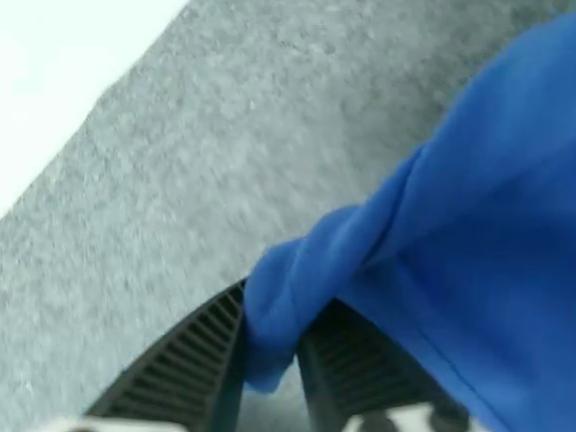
closer to viewer the spot at pixel (58, 222) vs the spot at pixel (403, 425) = spot at pixel (403, 425)
closer to viewer the spot at pixel (407, 401) vs the spot at pixel (473, 51) = spot at pixel (407, 401)
closer to viewer the spot at pixel (81, 303) vs the spot at pixel (347, 42) = spot at pixel (347, 42)
estimated depth of the spot at pixel (120, 154) (cm) = 32.7
the spot at pixel (81, 303)–the spot at pixel (347, 42) distance (cm) = 25.3
